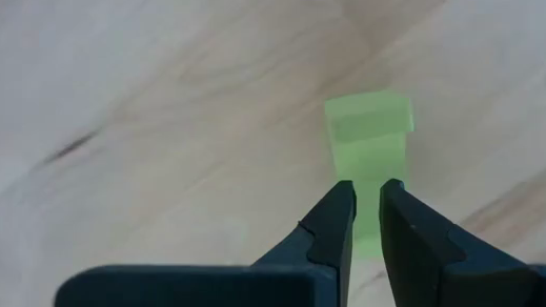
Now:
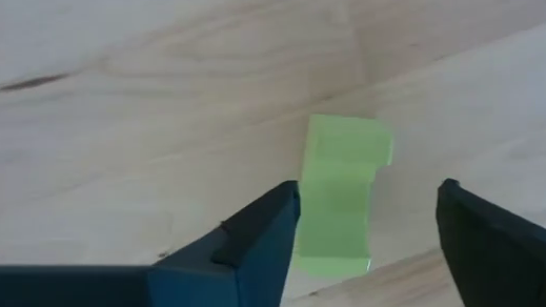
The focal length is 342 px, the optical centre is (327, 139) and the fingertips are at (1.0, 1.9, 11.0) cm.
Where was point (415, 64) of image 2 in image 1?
[412, 20]
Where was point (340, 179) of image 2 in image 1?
[370, 155]
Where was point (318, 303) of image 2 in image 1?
[385, 284]
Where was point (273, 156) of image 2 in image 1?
[305, 151]
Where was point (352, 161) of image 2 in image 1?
[377, 134]
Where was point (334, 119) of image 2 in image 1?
[349, 99]
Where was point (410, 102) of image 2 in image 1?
[421, 59]
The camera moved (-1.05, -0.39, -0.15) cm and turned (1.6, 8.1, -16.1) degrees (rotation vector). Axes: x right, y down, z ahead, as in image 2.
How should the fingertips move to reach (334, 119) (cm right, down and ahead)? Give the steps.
In image 1: (349, 99)
Lens distortion: small
With the camera's turn undone = (349, 99) rotated by (-1.6, -8.1, 16.1) degrees = (310, 109)
Parallax in x = 310 - 334 = -24 px
Pixels from centre = 310 - 327 = -17 px
Depth = (focal length * move right - pixels from centre * move ahead) / parallax = (342 * (-1.05) - (-17) * (-0.15)) / (-24) = (-359.1 - 2.55) / (-24) = -361.65 / (-24) = 15.1 cm
Right of the camera = (x - centre x) * depth / focal length = (334 - 327) * 15.1 / 342 = 0.3 cm
Down from the camera = (y - centre y) * depth / focal length = (119 - 139) * 15.1 / 342 = -0.9 cm
From the fingertips = (right, down, depth) - fingertips = (0.3, -0.9, 15.1) - (1.0, 1.9, 11.0) = (-0.7, -2.8, 4.1) cm
Is that point where the fingertips would close? no
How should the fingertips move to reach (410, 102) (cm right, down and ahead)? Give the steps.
In image 1: (421, 59)
Lens distortion: small
With the camera's turn undone = (421, 59) rotated by (-1.6, -8.1, 16.1) degrees = (387, 93)
Parallax in x = 387 - 410 = -23 px
Pixels from centre = 387 - 327 = 60 px
Depth = (focal length * move right - pixels from centre * move ahead) / parallax = (342 * (-1.05) - 60 * (-0.15)) / (-23) = (-359.1 - (-9)) / (-23) = -350.1 / (-23) = 15.2 cm
Right of the camera = (x - centre x) * depth / focal length = (410 - 327) * 15.2 / 342 = 3.7 cm
Down from the camera = (y - centre y) * depth / focal length = (102 - 139) * 15.2 / 342 = -1.6 cm
From the fingertips = (right, down, depth) - fingertips = (3.7, -1.6, 15.2) - (1.0, 1.9, 11.0) = (2.7, -3.5, 4.2) cm
Is that point where the fingertips would close? no
